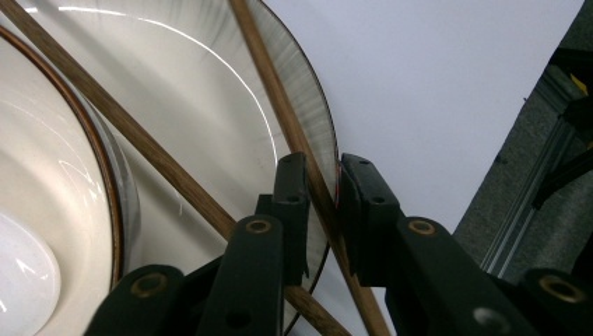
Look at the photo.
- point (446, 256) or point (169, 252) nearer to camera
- Point (446, 256)
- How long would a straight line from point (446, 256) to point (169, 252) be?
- 10.2cm
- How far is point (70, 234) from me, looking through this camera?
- 10.3cm
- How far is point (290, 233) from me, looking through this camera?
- 7.6cm
